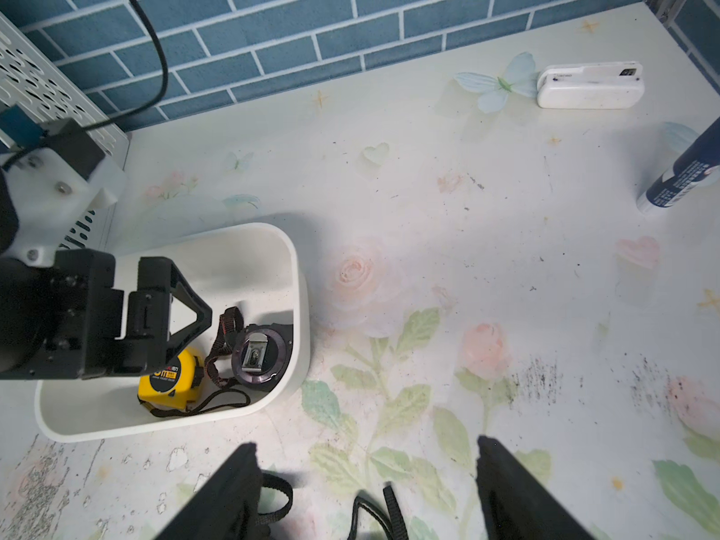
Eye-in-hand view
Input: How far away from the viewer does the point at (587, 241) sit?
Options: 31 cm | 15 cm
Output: 31 cm
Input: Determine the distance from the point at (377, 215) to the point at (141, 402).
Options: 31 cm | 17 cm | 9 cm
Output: 31 cm
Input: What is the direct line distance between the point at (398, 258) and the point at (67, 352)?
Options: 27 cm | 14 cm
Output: 27 cm
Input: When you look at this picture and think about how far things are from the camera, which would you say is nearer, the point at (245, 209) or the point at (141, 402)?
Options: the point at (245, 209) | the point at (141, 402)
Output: the point at (141, 402)
